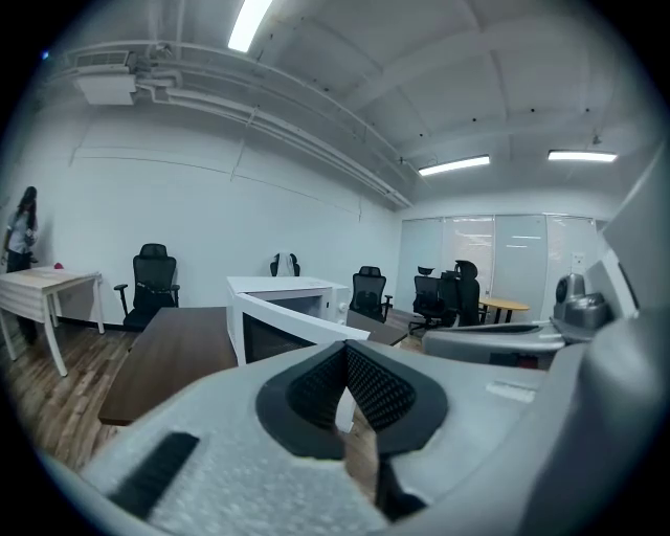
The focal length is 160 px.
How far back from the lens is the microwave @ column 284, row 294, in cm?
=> Around 50.9 centimeters.
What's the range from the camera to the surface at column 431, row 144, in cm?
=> Around 224.1 centimeters.
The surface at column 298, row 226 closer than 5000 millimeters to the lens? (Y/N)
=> Y.
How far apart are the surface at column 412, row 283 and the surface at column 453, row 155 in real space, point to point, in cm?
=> Around 304.5 centimeters.
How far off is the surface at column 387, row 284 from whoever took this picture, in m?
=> Around 4.033 meters.
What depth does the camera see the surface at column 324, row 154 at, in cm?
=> Around 212.7 centimeters.
